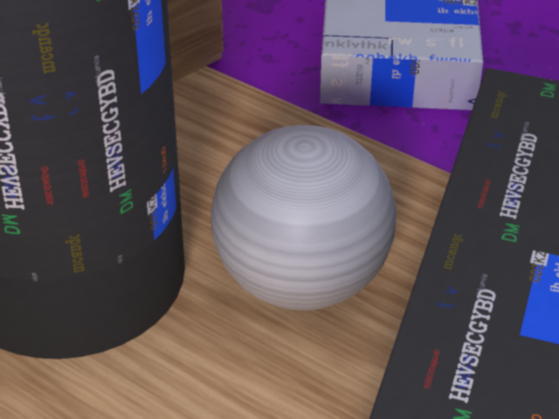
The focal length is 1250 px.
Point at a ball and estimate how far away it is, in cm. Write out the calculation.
Position in the image: (303, 217)
Opposite edges: (238, 152), (368, 282)
Span in pixels = sqrt((368 - 238)^2 + (282 - 152)^2) = 184 px
True span: about 6.5 cm
Depth = focal length * true span / span in pixels = 1250 * 6.5 / 184 = 44.2 cm
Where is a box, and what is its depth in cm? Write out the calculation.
Position in the image: (402, 53)
Opposite edges: (321, 54), (481, 54)
Span in pixels = 481 - 321 = 160 px
True span: about 6.9 cm
Depth = focal length * true span / span in pixels = 1250 * 6.9 / 160 = 53.9 cm
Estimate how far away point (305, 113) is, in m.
0.549
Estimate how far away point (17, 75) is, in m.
0.360
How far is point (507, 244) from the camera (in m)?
0.410
